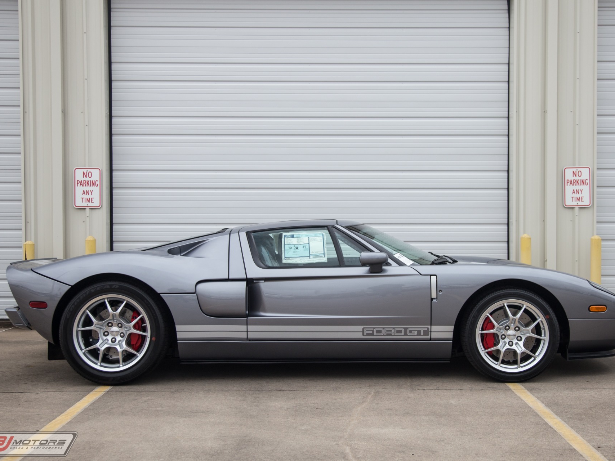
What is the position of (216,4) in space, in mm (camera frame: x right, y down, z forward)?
(-1182, -2945, 7433)

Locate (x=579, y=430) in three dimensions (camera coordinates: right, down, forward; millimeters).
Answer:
(1445, 1062, 2986)

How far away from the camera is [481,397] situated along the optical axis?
11.8 feet

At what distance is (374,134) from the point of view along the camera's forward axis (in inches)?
290

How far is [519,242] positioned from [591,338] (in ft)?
11.3

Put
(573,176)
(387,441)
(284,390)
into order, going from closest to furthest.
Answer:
1. (387,441)
2. (284,390)
3. (573,176)

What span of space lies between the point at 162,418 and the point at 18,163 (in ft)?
17.7

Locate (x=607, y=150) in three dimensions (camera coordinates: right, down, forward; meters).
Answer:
(3.91, -1.04, 7.31)

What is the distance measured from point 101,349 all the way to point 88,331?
169 mm

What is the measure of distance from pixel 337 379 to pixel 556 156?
4655 mm

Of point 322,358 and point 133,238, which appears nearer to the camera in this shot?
point 322,358

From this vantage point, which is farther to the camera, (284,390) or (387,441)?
(284,390)

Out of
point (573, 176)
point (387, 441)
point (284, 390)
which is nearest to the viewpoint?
point (387, 441)

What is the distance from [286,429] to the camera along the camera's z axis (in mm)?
3082

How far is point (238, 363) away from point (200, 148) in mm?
3739

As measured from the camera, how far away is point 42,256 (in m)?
7.19

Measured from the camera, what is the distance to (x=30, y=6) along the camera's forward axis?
718 centimetres

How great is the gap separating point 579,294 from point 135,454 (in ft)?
9.90

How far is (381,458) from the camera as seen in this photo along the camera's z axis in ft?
8.70

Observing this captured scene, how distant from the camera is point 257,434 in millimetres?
3015

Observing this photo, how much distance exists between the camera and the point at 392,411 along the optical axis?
11.0ft

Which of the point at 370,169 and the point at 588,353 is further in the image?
the point at 370,169

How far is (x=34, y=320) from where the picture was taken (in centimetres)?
403
